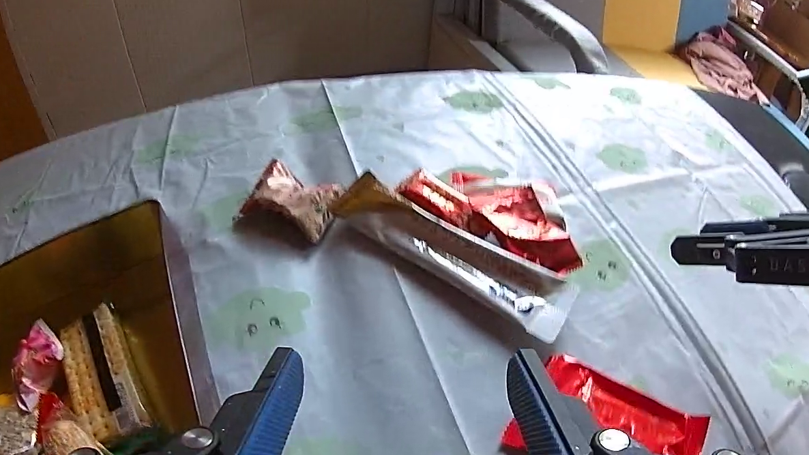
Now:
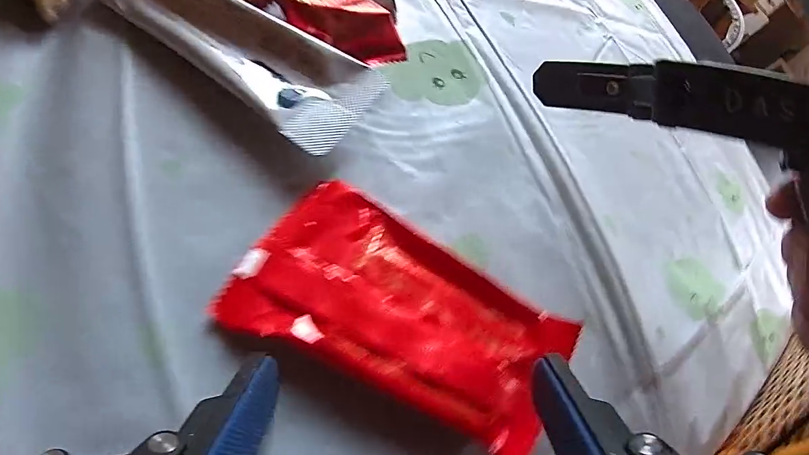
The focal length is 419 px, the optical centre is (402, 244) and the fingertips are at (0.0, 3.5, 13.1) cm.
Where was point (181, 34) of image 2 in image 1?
[439, 263]
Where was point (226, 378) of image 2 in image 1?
out of view
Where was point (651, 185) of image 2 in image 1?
[750, 310]
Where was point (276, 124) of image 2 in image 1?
[523, 326]
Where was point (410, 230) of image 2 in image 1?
[606, 378]
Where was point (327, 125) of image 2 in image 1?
[552, 323]
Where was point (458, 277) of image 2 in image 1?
[636, 401]
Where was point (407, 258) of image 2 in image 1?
[607, 394]
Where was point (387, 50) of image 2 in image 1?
[570, 261]
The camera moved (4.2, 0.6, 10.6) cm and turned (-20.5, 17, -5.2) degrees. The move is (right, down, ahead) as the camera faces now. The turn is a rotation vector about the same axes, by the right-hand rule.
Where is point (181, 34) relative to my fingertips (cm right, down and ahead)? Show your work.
In image 1: (439, 263)
Lens distortion: too large to triangulate
Estimated depth: about 13.7 cm
Right of the camera: about -8.9 cm
Down from the camera: about -8.5 cm
Offset = (right, down, depth) - fingertips = (-8.9, -8.5, 13.7) - (0.0, 3.5, 13.1) = (-8.9, -12.0, 0.6) cm
Would closing now pinch that exact spot? no
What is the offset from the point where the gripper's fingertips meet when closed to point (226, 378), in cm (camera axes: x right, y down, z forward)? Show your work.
In image 1: out of view, so can't triangulate
Estimated depth: about 11.8 cm
Right of the camera: about -5.5 cm
Down from the camera: about 4.2 cm
Offset = (right, down, depth) - fingertips = (-5.5, 4.2, 11.8) - (0.0, 3.5, 13.1) = (-5.5, 0.7, -1.3) cm
Would closing now pinch that exact spot? no
